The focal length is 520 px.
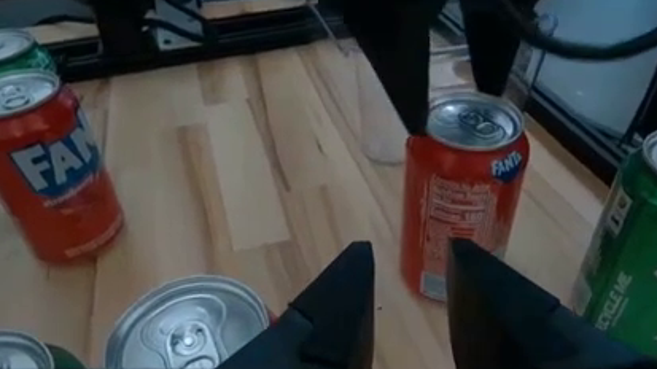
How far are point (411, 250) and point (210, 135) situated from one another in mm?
249

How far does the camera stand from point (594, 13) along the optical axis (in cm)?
252.2

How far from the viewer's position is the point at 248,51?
60.2 centimetres

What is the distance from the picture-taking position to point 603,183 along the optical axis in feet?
1.32

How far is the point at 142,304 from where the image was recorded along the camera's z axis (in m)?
0.19

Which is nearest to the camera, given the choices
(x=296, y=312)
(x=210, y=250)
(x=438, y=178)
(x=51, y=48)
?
(x=296, y=312)

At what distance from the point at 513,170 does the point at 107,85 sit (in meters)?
0.47

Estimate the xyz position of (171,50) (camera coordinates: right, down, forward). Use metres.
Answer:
(-0.176, -0.151, 0.581)

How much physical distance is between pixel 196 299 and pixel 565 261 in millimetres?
261

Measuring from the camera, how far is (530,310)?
0.234ft

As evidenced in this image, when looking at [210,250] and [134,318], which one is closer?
[134,318]

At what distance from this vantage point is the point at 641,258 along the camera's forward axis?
242 mm

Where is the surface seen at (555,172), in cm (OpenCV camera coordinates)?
(18.7, -1.0, 41.7)

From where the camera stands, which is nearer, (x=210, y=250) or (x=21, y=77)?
(x=21, y=77)

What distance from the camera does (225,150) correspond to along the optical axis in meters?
0.46

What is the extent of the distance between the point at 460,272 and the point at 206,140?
0.41m

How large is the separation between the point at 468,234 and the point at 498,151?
1.98 inches

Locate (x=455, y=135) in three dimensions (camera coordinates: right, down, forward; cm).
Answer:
(6.4, -2.4, 25.5)

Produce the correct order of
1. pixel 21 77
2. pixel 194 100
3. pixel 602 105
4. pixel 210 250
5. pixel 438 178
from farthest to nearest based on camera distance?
pixel 602 105 → pixel 194 100 → pixel 210 250 → pixel 21 77 → pixel 438 178

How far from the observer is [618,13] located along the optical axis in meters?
2.51

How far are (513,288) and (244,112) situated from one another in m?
0.45

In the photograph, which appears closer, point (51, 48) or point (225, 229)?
point (225, 229)

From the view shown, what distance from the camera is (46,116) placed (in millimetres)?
301
